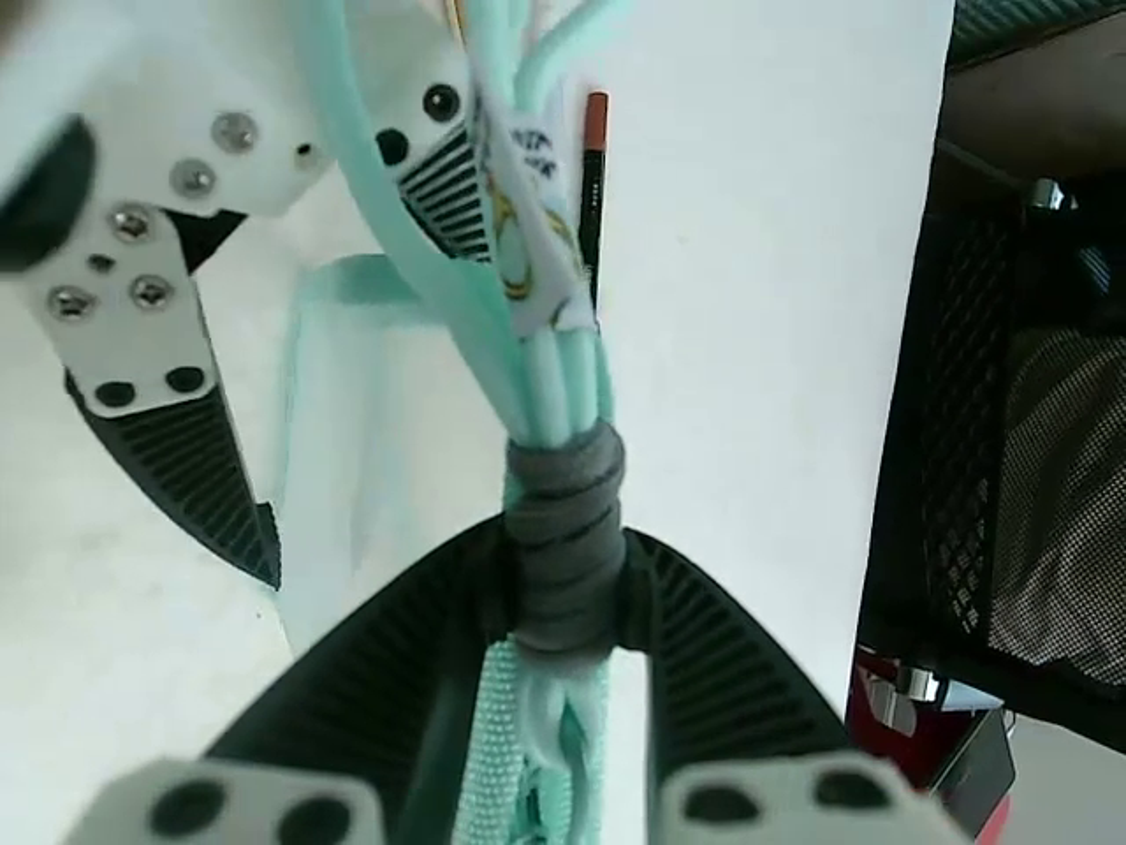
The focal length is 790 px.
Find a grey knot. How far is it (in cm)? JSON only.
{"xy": [565, 523], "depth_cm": 11.8}
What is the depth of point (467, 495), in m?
0.298
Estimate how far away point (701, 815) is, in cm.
7.4
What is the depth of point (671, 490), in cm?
33.4
